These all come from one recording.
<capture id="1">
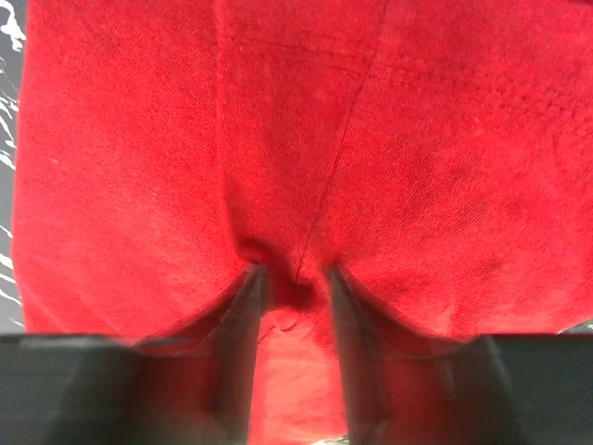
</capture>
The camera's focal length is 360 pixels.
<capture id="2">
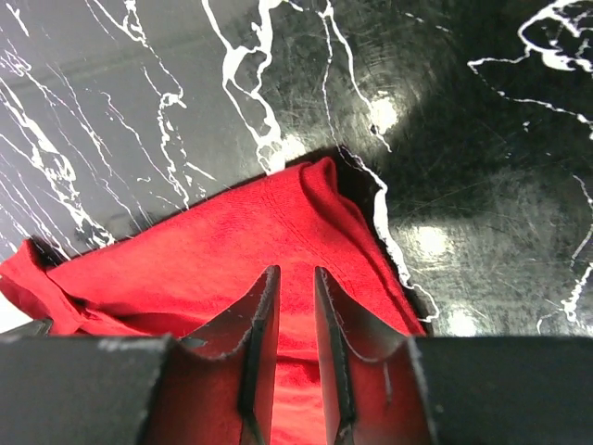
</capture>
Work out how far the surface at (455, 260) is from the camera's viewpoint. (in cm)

approx. 13.8 cm

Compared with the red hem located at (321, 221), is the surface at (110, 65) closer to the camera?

no

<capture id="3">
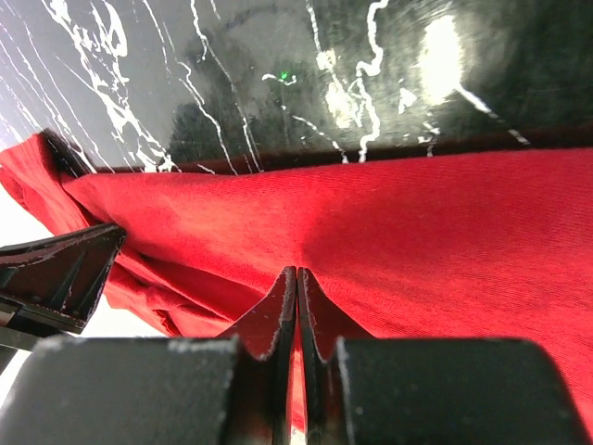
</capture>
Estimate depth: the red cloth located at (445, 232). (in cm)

approx. 9.7 cm

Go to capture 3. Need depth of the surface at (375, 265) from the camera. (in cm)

approx. 12.3 cm

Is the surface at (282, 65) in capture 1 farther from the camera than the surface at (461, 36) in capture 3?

yes

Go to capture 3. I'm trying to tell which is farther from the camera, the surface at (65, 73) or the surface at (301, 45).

the surface at (65, 73)

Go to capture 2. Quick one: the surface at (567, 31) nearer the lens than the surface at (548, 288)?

yes

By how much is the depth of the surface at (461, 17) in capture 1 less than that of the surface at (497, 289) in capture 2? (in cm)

5.3 cm

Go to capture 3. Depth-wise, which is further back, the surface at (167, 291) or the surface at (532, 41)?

the surface at (167, 291)

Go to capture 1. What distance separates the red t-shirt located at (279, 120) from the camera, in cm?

approx. 10.8 cm

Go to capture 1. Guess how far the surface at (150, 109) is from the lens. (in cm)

approx. 11.0 cm

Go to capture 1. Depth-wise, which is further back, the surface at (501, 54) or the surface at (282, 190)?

the surface at (282, 190)

